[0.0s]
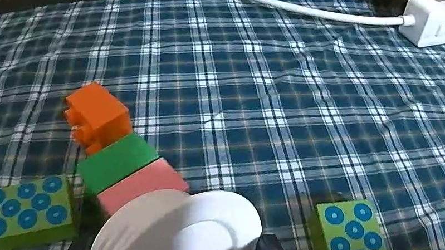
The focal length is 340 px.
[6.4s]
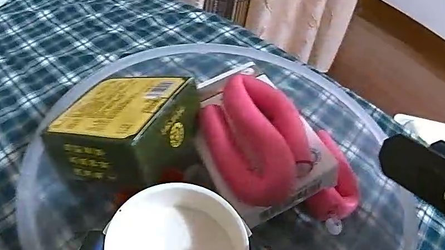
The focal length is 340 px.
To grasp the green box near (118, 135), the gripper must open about 8 centimeters.
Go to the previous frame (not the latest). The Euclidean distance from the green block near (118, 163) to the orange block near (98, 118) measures 3 centimeters.
